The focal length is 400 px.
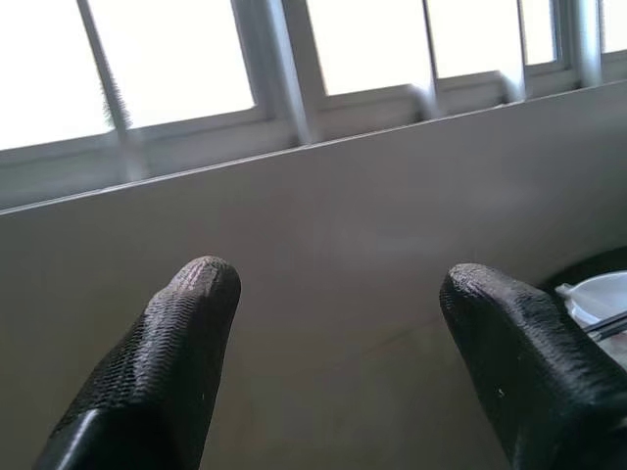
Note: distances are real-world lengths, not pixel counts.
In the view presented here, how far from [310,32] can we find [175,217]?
0.271 m

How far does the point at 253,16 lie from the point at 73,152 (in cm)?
23.7

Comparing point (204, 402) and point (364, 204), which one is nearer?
point (204, 402)

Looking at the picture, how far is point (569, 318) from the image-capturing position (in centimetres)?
6.8

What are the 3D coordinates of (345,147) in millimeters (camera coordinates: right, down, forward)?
(30, -88, 398)

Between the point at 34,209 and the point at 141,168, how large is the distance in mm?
100

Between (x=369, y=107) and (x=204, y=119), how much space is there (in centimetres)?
21.2

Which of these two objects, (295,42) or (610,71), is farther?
(610,71)

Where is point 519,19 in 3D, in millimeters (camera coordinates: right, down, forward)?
(306, -325, 591)

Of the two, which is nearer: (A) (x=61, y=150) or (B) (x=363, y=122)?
(A) (x=61, y=150)

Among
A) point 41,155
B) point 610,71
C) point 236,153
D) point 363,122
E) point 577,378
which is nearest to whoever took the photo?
point 577,378

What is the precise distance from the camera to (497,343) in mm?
76

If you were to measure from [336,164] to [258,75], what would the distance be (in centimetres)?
14.8

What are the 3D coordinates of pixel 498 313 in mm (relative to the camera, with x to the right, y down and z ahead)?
(35, 15, 75)

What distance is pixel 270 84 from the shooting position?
450mm

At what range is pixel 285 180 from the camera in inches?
14.65

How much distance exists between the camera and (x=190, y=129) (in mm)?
420

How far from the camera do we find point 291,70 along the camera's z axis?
43.9 cm

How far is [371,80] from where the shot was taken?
523 mm

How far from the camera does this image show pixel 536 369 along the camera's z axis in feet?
0.208

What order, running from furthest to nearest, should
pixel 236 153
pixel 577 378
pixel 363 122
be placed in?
pixel 363 122 > pixel 236 153 > pixel 577 378

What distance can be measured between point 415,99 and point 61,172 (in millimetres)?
435

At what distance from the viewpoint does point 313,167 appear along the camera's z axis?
1.260 feet
